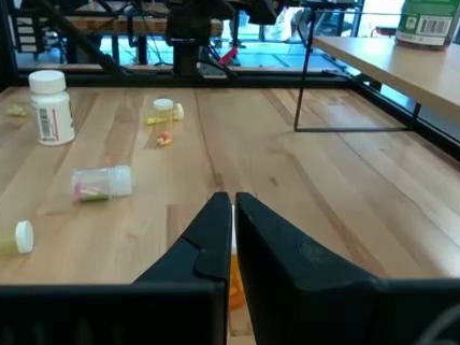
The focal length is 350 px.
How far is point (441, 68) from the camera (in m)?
0.351
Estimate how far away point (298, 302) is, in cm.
5.8
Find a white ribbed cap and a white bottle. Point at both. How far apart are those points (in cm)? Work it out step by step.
White ribbed cap: at (46, 80), depth: about 44.5 cm
White bottle: at (53, 121), depth: about 46.7 cm
Gap in the image plane: about 5.2 cm
Depth gap = 46.7 - 44.5 = 2.2 cm
Total distance = sqrt(gap in the image plane^2 + depth gap^2) = sqrt(5.2^2 + 2.2^2) = 5.6 cm
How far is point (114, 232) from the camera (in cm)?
33.0
